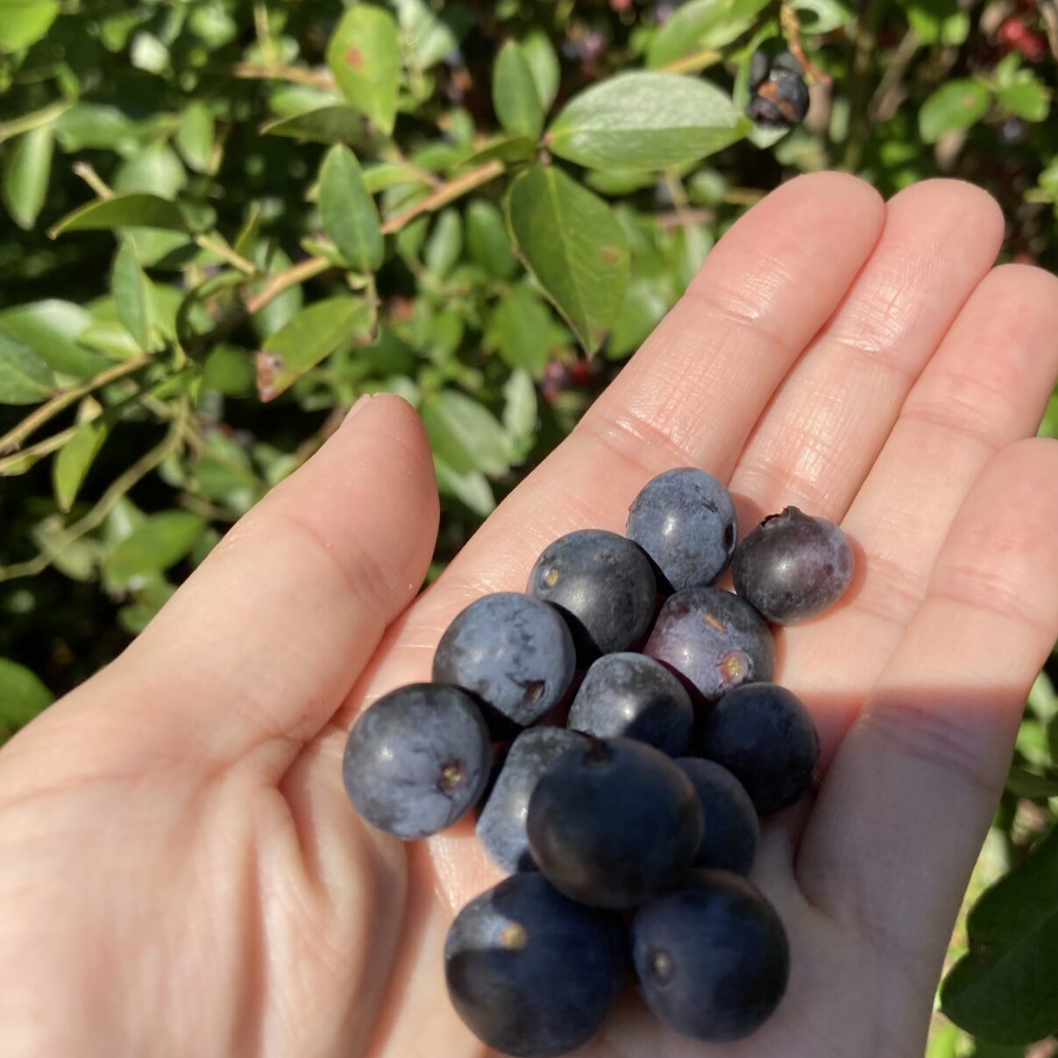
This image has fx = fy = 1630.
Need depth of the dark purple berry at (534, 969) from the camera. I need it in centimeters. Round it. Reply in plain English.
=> Looking through the camera, the dark purple berry at (534, 969) is about 15 centimeters away.
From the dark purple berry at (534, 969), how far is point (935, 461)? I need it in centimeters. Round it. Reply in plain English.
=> A string stretched from the dark purple berry at (534, 969) to point (935, 461) would measure 9 centimeters.
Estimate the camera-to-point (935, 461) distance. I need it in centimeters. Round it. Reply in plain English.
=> Looking through the camera, point (935, 461) is about 20 centimeters away.
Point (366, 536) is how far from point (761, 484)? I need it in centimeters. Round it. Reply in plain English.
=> The actual distance between point (761, 484) and point (366, 536) is close to 6 centimeters.
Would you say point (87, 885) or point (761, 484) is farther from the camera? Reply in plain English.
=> As for point (87, 885) and point (761, 484), the farther away is point (761, 484).
